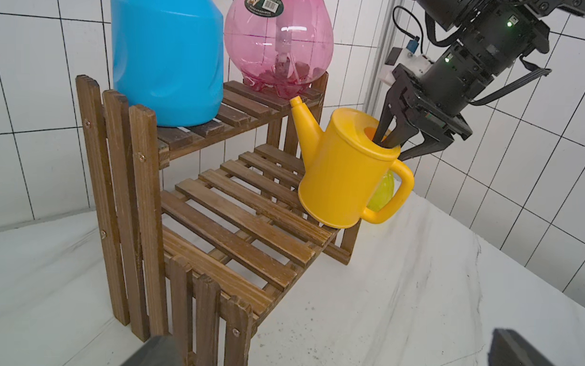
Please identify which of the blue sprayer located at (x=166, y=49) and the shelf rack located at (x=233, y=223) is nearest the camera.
The nearer one is the blue sprayer.

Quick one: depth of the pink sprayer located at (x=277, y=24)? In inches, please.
About 13.8 in from the camera.

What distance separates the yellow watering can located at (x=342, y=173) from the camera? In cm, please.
Somewhere near 34.9 cm.

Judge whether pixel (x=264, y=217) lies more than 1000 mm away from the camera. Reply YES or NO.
NO

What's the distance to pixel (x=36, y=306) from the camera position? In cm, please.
Around 43.4 cm.

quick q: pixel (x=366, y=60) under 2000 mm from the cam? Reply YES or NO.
YES

